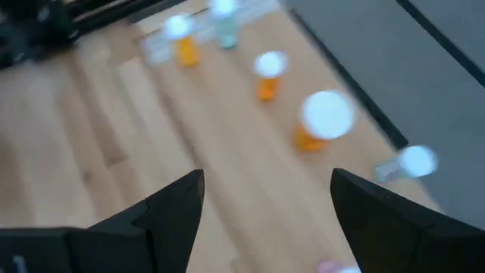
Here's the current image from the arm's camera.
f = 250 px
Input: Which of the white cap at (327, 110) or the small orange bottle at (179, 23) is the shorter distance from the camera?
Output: white cap
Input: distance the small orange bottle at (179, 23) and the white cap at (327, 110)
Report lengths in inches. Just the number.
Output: 6.9
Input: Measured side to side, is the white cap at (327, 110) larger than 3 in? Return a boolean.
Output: false
